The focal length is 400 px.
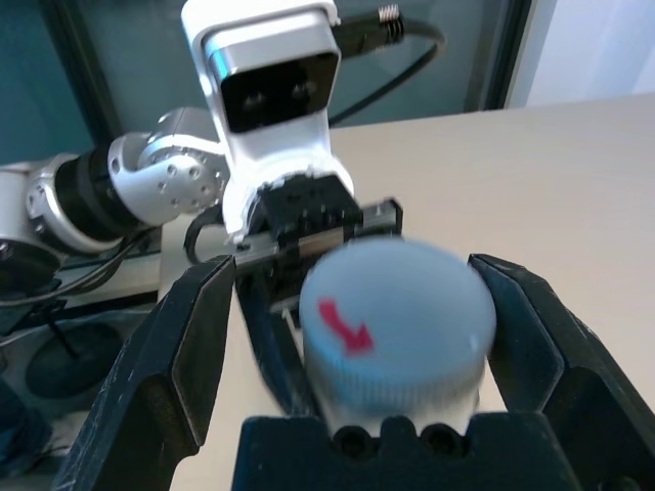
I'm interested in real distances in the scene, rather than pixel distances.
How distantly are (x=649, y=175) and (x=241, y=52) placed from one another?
0.717 m

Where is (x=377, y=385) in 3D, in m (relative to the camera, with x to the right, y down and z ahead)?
(0.013, 0.033, 0.093)

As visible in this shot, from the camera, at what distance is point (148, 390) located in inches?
3.19

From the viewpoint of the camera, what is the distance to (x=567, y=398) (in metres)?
0.077

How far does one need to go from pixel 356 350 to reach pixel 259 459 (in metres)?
0.046

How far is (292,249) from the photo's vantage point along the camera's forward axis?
6.51 inches

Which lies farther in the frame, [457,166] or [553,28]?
[553,28]

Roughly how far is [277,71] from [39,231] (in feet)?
0.775

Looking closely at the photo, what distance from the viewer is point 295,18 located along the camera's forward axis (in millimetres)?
142

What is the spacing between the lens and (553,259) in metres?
0.461

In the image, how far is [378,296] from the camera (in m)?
0.110

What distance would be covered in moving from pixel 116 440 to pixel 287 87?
0.404 ft

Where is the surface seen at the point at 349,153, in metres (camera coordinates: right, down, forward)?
(0.050, -0.157, 0.698)

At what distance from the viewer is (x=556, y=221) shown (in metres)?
0.520

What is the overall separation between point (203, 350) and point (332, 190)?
0.093 meters

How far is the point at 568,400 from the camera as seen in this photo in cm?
7.7

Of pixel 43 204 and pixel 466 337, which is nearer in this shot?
pixel 466 337

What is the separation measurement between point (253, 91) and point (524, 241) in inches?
17.33

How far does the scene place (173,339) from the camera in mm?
89

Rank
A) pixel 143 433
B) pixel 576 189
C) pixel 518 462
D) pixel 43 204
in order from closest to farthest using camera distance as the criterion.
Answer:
pixel 518 462 < pixel 143 433 < pixel 43 204 < pixel 576 189

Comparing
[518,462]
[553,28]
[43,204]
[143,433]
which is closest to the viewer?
[518,462]

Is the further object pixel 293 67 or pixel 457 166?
pixel 457 166

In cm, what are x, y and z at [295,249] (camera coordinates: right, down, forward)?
(-1.0, 0.2, 16.6)
